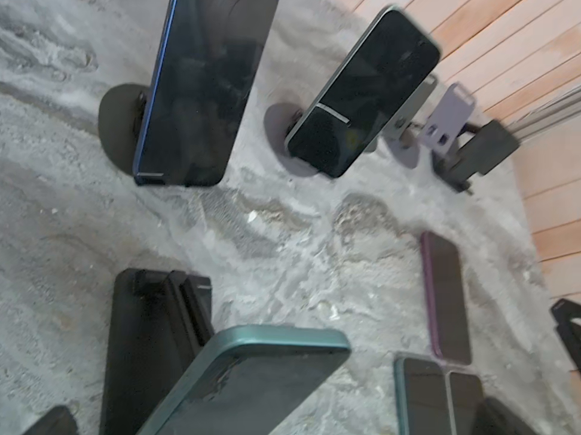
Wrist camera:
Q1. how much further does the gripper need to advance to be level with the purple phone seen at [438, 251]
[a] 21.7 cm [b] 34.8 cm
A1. b

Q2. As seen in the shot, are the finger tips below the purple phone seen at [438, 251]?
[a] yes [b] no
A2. a

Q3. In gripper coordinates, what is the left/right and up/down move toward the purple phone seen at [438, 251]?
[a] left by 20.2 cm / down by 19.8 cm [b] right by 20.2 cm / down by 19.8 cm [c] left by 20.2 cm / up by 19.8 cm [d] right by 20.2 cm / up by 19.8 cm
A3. b

